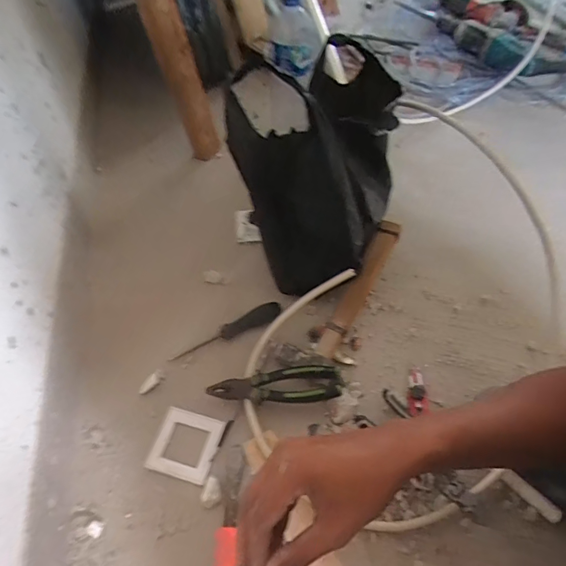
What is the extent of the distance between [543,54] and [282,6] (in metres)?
0.725

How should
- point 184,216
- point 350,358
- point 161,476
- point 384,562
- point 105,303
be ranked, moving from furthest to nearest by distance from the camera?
point 184,216 > point 105,303 > point 350,358 > point 161,476 > point 384,562

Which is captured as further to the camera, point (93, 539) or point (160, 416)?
point (160, 416)

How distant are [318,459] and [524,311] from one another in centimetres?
55.4

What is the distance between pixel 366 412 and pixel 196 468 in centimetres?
25.5

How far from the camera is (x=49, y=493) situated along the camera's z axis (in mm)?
485

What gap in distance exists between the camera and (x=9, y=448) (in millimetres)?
426

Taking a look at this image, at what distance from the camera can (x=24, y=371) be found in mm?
481

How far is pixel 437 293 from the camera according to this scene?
71.7 cm

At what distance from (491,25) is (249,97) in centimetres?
63.6

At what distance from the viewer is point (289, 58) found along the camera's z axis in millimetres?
756

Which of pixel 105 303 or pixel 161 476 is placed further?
pixel 105 303

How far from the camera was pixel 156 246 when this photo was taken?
86.9cm

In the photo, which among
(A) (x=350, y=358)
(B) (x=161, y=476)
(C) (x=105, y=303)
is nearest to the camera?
(B) (x=161, y=476)

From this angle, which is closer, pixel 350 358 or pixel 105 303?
pixel 350 358

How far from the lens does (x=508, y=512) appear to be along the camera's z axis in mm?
514

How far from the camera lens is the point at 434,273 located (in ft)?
2.418

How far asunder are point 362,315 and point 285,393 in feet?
0.684

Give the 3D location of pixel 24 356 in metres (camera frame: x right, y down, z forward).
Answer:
(-0.309, 0.087, 0.484)

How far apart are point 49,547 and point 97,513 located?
6.6 centimetres

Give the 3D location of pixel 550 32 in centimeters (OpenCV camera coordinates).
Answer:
(72.7, -67.8, 109.9)

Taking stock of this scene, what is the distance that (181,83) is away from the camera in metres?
0.813

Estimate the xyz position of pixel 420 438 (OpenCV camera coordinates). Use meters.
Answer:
(0.109, 0.123, 0.321)
